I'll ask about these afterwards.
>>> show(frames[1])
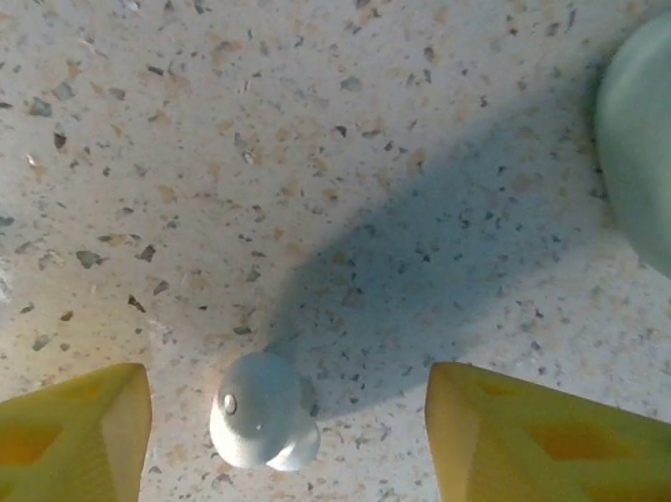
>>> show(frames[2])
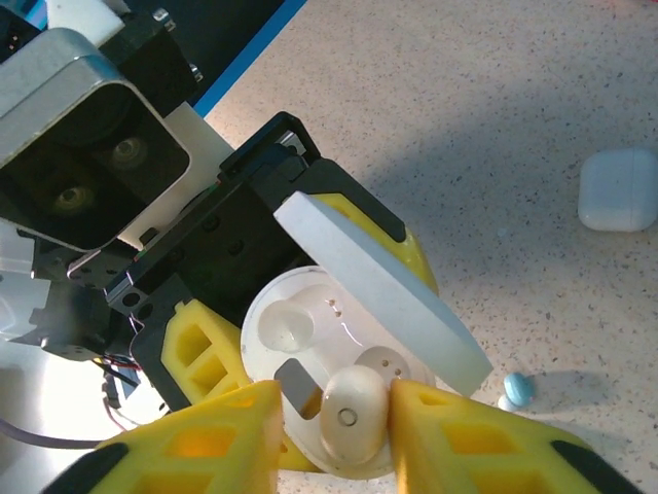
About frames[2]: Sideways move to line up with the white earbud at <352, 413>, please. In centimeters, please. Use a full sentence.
Seen from the wrist camera, the white earbud at <352, 413> is offset from the fingertips by 0.3 cm to the right.
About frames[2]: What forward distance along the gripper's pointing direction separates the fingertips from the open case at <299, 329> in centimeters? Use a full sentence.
Ignoring sideways offset, the open case at <299, 329> is ahead of the fingertips along the gripper's pointing direction by 2.1 cm.
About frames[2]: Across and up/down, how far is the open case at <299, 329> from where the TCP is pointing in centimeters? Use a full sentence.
The alignment correction needed for the open case at <299, 329> in the gripper's frame is 1.0 cm to the left and 0.4 cm up.
